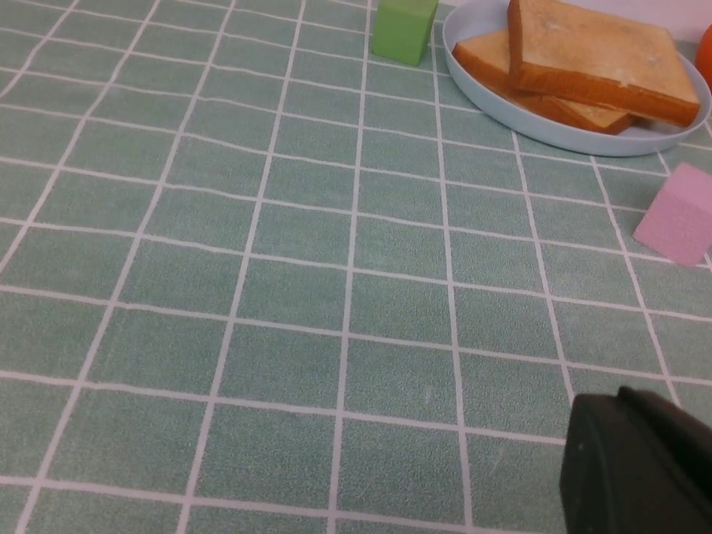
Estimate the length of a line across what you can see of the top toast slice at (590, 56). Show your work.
True size ≈ 11.3 cm
Opposite edges: (510, 38), (689, 79)
Size in the image = √((689 − 510)² + (79 − 38)²) = 184 px
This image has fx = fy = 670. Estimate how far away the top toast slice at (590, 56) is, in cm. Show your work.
Distance from the camera = focal length × true size / size in the image = 670 × 11.3 / 184 = 41.1 cm
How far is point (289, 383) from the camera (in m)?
0.249
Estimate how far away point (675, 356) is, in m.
0.294
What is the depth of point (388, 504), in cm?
22.2
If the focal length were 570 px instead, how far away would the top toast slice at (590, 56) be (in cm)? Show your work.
Distance from the camera = focal length × true size / size in the image = 570 × 11.3 / 184 = 35.0 cm
